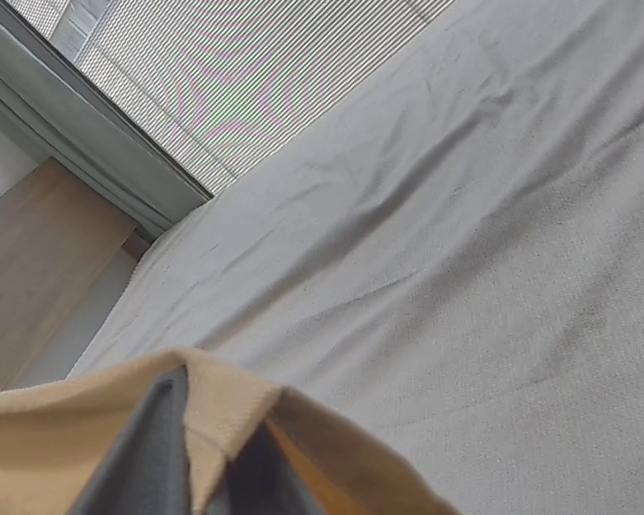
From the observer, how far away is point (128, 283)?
129.5 centimetres

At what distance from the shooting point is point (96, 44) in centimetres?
107.6

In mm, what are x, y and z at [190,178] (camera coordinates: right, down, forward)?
(-420, -250, 1330)

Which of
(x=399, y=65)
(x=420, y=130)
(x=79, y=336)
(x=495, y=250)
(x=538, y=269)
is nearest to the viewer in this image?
(x=538, y=269)

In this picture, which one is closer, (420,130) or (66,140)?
(420,130)

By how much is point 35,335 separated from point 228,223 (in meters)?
0.618

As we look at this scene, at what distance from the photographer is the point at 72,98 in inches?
42.03

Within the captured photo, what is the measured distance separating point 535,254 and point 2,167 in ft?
4.842

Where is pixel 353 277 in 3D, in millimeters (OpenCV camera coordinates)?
(32, 20, 457)

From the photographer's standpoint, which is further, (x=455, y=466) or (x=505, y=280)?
(x=505, y=280)

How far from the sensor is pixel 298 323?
46.8 cm

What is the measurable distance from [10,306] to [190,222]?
0.569 meters

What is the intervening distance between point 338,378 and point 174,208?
108.0cm

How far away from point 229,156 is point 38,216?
632mm

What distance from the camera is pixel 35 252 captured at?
106.0 cm

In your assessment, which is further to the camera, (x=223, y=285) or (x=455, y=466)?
(x=223, y=285)

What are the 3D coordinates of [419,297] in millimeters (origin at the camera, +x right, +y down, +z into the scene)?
(80, 33, 368)

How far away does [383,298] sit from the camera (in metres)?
0.398

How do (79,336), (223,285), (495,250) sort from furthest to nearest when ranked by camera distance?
(79,336), (223,285), (495,250)

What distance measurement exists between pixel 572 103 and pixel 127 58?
118.6 cm

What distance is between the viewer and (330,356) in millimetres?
396

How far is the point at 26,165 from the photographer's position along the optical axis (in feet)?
3.983

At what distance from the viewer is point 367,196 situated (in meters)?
0.550
